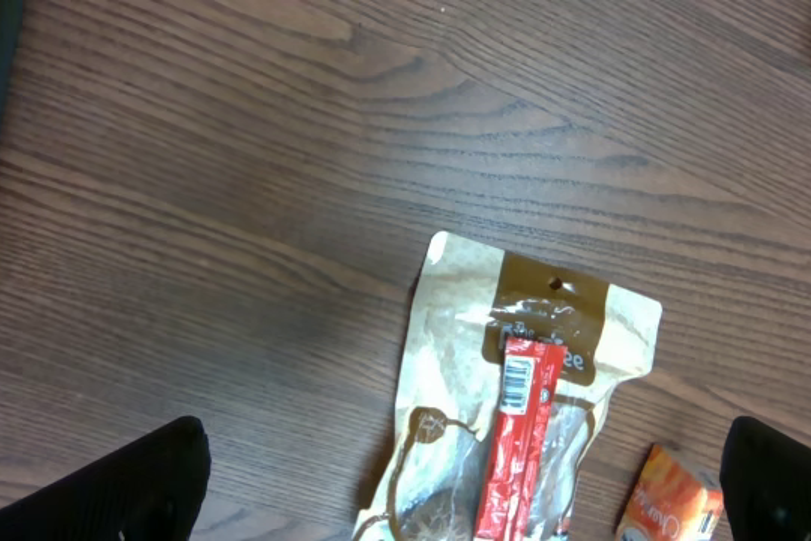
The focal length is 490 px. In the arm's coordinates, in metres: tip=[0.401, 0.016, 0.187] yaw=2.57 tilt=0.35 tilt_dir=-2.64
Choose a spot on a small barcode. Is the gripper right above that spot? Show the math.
Small barcode: pixel (517, 377)
Going straight down, the gripper lands at: (399, 280)
Offset right in the image ≈ 0.061 m
Offset up in the image ≈ -0.049 m
Image right, in the arm's axes = (cos(yaw), sin(yaw)) = (cos(2.57), sin(2.57)) = (-0.841, 0.541)
Image up, in the arm's axes = (-sin(yaw), cos(yaw)) = (-0.541, -0.841)
Move = offset right * image right + offset up * image up = 0.061 * (-0.841, 0.541) + (-0.049) * (-0.541, -0.841) = (-0.025, 0.074) m
Goal = tip + move = (0.401, 0.016) + (-0.025, 0.074) = (0.376, 0.090) m
Distance to move = sqrt((-0.025)^2 + 0.074^2) = 0.078 m
Lined up (within 0.02 m)? 0.078 >= 0.02, so no
